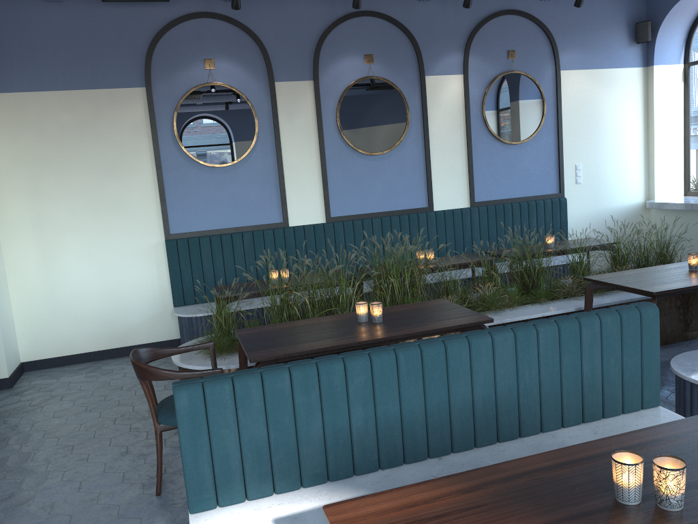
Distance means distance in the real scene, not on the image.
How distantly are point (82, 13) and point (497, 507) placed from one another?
5.91 metres

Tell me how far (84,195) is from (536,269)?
171 inches

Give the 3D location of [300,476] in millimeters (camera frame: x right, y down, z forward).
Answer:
(-194, 852, 2403)

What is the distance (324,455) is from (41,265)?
4.62 metres

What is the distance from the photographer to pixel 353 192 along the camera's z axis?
22.2 feet

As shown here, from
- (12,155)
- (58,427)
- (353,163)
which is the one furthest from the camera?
(353,163)

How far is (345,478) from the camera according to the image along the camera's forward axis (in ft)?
8.05

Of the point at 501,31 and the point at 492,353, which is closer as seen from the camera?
the point at 492,353

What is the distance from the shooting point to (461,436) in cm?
258

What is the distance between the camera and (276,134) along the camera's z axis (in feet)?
21.0

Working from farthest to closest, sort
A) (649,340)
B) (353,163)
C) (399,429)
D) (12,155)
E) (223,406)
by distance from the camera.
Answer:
1. (353,163)
2. (12,155)
3. (649,340)
4. (399,429)
5. (223,406)

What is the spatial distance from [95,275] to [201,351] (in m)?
2.30

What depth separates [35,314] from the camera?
5.96 m

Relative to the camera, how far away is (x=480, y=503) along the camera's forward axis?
1.65 meters

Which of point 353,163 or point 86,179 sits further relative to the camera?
point 353,163

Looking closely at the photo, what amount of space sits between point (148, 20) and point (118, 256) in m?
2.35

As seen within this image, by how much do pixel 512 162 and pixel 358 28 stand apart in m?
2.41

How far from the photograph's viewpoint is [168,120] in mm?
6103

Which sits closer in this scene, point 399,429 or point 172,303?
point 399,429

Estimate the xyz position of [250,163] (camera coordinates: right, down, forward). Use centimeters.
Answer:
(-104, -104, 639)

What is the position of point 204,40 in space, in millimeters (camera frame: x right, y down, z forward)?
(-1459, -2239, 6118)

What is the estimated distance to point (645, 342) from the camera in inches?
111

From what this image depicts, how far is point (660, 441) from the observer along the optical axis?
6.28ft
